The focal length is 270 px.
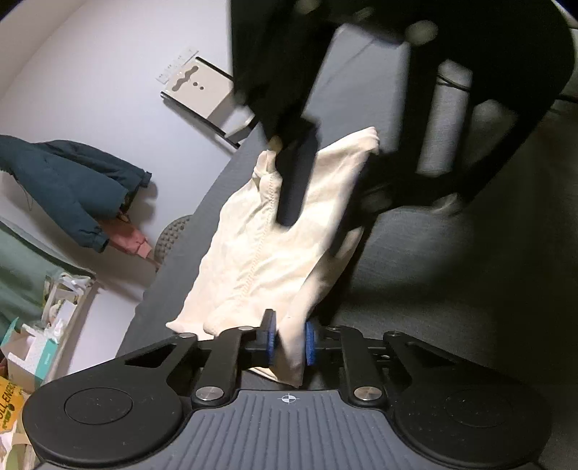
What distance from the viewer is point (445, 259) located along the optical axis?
0.383 ft

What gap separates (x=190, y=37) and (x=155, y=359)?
6.208ft

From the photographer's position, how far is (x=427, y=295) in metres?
0.116

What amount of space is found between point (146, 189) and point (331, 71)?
129.2 cm

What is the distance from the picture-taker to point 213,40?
4.215 feet

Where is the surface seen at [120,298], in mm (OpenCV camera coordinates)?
(-804, 208, 1119)

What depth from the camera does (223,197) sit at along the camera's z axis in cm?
46.0

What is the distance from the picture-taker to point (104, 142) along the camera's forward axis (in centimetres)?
118.6

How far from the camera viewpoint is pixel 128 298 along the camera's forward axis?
117.0 cm

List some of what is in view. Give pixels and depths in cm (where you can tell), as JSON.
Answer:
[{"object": "cream garment", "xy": [274, 253]}, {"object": "teal jacket", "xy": [72, 188], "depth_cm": 85.5}, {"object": "grey bumpy disc", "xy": [171, 235]}, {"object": "dark grey cushioned seat", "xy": [415, 274], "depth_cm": 12.7}, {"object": "white panel", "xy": [202, 94], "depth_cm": 132.0}]

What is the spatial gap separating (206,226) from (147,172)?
3.768 feet

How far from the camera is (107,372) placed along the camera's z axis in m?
0.061

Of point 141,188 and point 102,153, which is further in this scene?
point 141,188

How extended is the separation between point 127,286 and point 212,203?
110.8 cm

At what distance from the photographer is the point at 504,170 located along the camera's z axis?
0.107m

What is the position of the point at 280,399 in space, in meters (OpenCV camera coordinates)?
(-0.002, 0.036, 0.061)

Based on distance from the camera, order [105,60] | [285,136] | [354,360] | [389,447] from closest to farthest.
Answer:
[389,447]
[354,360]
[285,136]
[105,60]

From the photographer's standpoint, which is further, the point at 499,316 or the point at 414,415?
the point at 499,316
